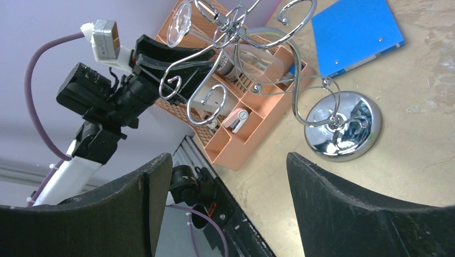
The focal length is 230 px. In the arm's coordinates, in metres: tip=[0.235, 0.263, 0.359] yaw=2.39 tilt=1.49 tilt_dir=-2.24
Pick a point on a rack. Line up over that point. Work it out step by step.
Rack: at (229, 147)
Spot straight below the gripper: (387, 225)
Offset right in the image ≈ -0.263 m
Offset up in the image ≈ 0.206 m
Image right, in the arm's axes = (cos(yaw), sin(yaw)) = (cos(2.39), sin(2.39)) = (-0.731, 0.683)
Image up, in the arm's axes = (-sin(yaw), cos(yaw)) = (-0.683, -0.731)
Move = offset right · image right + offset up · image up = -0.263 · (-0.731, 0.683) + 0.206 · (-0.683, -0.731) = (0.052, -0.330) m
Goal = tip + move = (0.235, 0.263) + (0.052, -0.330) = (0.287, -0.067) m
Length of the move = √(0.052² + (-0.330)²) = 0.334 m
Already lined up (within 0.02 m)? 0.334 ≥ 0.02, so no
